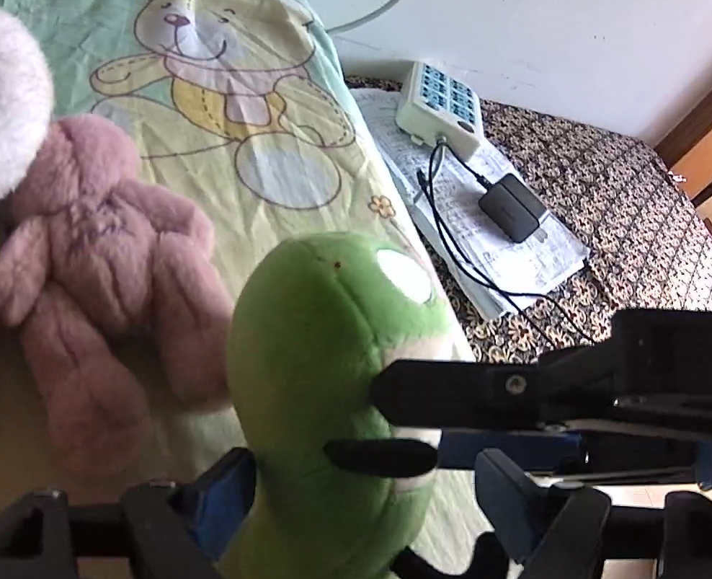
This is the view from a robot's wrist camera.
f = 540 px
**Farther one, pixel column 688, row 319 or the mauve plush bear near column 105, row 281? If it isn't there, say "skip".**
the mauve plush bear near column 105, row 281

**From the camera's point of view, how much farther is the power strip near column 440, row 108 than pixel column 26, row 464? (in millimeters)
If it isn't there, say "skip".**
386 mm

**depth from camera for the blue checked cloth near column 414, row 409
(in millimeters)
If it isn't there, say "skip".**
skip

